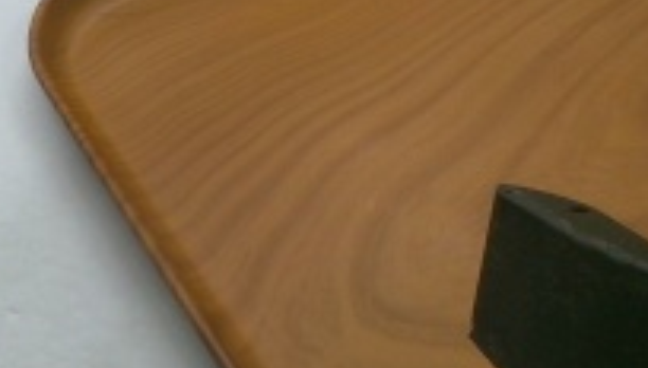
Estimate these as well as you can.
[request] Where along the depth axis is point (198,163), counting from the camera?
A. 428 mm
B. 274 mm
C. 176 mm
D. 112 mm
[reply] C. 176 mm
[request] Determine whether point (592,230) or point (497,144) is closer to the camera.
A. point (592,230)
B. point (497,144)
[reply] A. point (592,230)
[request] In the actual world, point (198,163) is how far from point (487,68)?
A. 83 mm
B. 59 mm
[reply] A. 83 mm
[request] Would you say point (487,68) lies more than 120 mm from where the camera is?
A. Yes
B. No
[reply] A. Yes
[request] what is distance of point (157,52) to the camera
A. 99 mm
B. 193 mm
C. 380 mm
D. 50 mm
[reply] B. 193 mm
[request] Need depth of point (179,220) from the camera.
A. 297 mm
B. 166 mm
[reply] B. 166 mm
[request] i need the depth for point (185,80)
A. 522 mm
B. 189 mm
C. 314 mm
[reply] B. 189 mm
[request] How much distance lies between point (592,230) and point (179,220), point to point?
A. 55 mm
B. 98 mm
C. 31 mm
[reply] B. 98 mm
